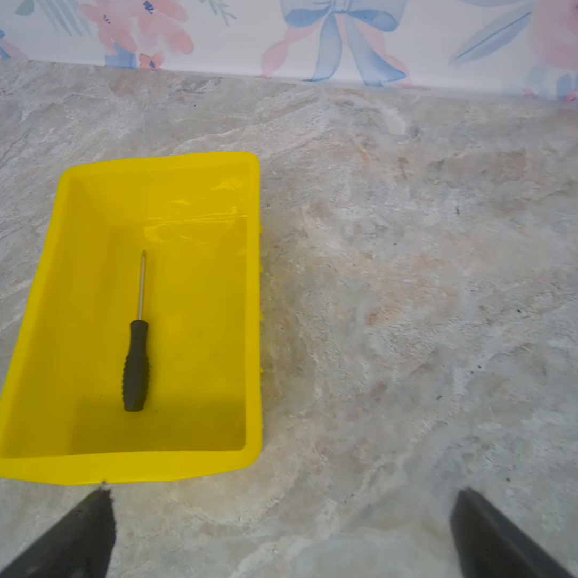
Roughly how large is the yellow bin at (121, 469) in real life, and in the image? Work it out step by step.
Actual span ≈ 24.9 cm
Opposite edges: (120, 160), (123, 483)
Span in pixels = √((123 - 120)² + (483 - 160)²) = 323 px
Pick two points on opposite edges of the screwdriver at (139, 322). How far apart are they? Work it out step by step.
Actual span ≈ 14.7 cm
Opposite edges: (133, 411), (145, 251)
Span in pixels = √((145 - 133)² + (411 - 251)²) = 160 px
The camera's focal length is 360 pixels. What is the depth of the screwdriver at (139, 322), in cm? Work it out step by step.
Depth = focal length · actual span / span in pixels = 360 · 14.7 / 160 = 33.1 cm
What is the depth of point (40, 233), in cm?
39.1
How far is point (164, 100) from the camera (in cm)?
47.1
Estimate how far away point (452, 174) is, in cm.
38.8
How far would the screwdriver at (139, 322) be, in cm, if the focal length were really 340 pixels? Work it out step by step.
Depth = focal length · actual span / span in pixels = 340 · 14.7 / 160 = 31.2 cm
